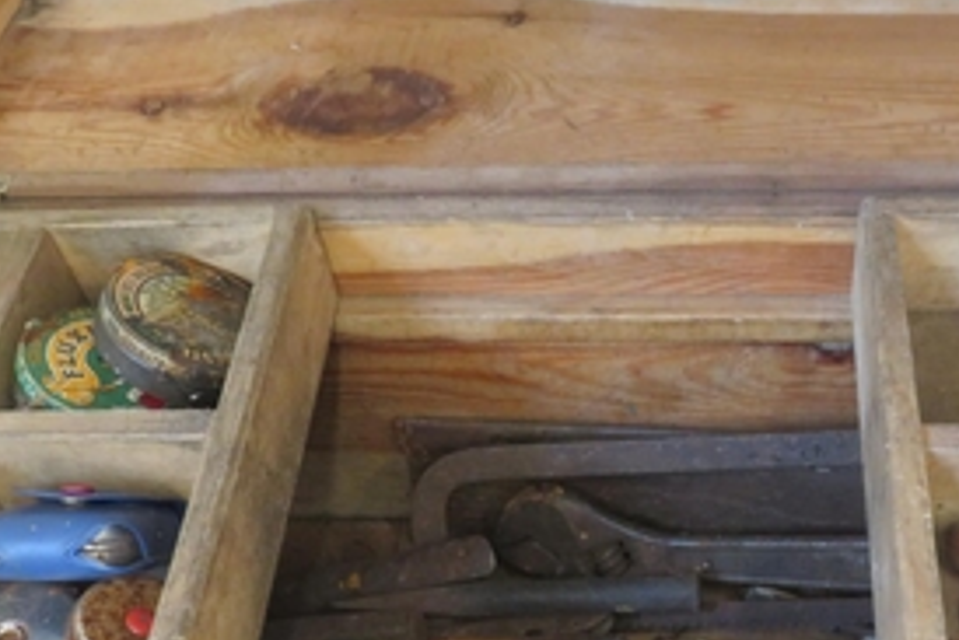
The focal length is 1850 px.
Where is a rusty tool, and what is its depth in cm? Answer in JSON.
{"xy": [624, 463], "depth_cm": 90.9}
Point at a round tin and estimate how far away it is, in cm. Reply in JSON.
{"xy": [173, 326], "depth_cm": 79.6}
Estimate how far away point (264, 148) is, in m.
0.902
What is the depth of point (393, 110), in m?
0.916
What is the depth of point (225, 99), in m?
0.931
